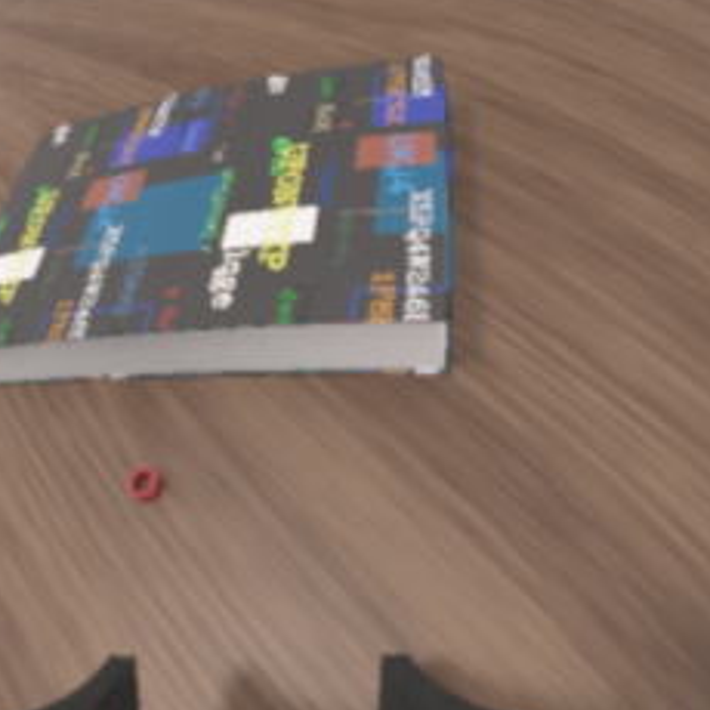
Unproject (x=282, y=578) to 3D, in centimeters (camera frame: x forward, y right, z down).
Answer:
(15.2, -1.8, 5.8)

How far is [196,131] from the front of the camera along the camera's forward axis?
8.56 inches

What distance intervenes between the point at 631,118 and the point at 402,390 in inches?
5.87

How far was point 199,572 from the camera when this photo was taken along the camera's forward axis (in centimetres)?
15.7

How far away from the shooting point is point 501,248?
0.640 ft

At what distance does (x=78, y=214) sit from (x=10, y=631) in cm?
14.7

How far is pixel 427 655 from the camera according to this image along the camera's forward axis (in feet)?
0.444

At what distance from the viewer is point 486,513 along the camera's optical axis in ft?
0.497

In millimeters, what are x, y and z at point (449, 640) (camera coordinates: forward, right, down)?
(136, 24, 67)

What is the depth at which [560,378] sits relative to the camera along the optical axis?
0.550 ft

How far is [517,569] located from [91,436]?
13.7 cm

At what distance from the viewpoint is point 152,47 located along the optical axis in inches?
12.89

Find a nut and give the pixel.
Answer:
(137, 483)

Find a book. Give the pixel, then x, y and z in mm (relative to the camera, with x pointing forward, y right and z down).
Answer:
(226, 239), at (182, -37, -35)

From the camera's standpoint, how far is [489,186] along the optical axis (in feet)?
0.691
